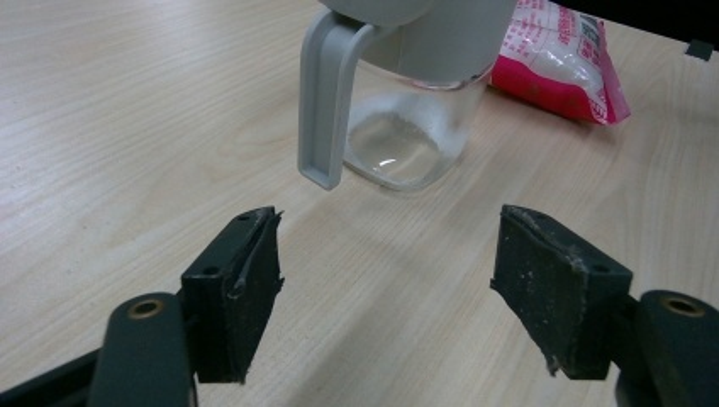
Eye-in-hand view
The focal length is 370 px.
the packet at pixel [562, 51] depth from viewpoint: 244 mm
point [411, 363] depth from viewpoint: 142 mm
point [173, 94] range from camera: 249 mm
the packet at pixel [562, 51] / point [168, 92] distance: 266 mm
depth difference (point [260, 17] farther than point [287, 384]): 212 mm
deeper of point [368, 324] and point [168, 92]: point [168, 92]
camera-to-point [116, 99] distance: 239 mm
